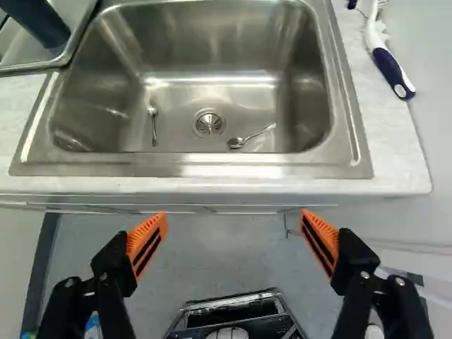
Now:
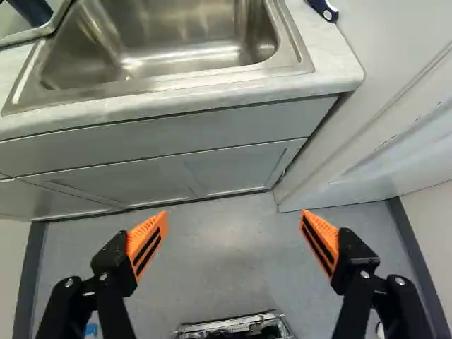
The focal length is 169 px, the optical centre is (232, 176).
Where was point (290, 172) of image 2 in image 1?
hidden
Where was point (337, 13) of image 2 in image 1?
[413, 93]
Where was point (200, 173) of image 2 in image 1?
[214, 208]
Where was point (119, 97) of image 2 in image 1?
[138, 177]
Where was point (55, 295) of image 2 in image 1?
on the gripper
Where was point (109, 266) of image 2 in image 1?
on the gripper
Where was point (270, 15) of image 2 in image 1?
[326, 76]
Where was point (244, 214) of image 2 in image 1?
[251, 234]
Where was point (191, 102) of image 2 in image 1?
[219, 193]
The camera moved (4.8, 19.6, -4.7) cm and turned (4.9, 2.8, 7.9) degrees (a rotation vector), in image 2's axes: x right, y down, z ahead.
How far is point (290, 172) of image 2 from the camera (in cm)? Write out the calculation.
In image 1: hidden, so can't triangulate
Depth by eye: about 77.3 cm
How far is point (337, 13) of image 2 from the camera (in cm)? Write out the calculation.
In image 1: (413, 93)
Lens distortion: too large to triangulate
Depth by eye: about 34.7 cm
